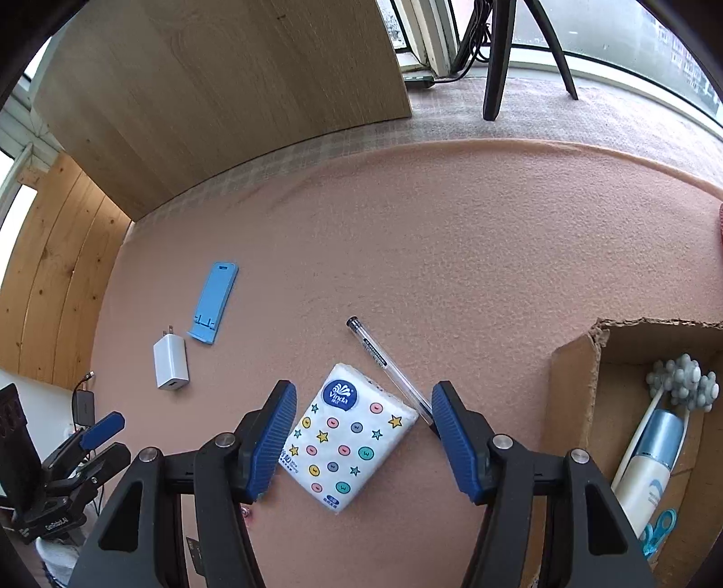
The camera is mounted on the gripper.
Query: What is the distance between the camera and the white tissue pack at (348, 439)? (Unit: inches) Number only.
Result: 5.4
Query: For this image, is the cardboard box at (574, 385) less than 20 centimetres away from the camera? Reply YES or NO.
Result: YES.
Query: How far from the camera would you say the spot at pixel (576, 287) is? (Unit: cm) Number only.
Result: 14.2
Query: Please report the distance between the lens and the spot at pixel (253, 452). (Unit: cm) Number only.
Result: 7.0
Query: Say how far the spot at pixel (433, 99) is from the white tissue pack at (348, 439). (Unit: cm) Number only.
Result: 33.0
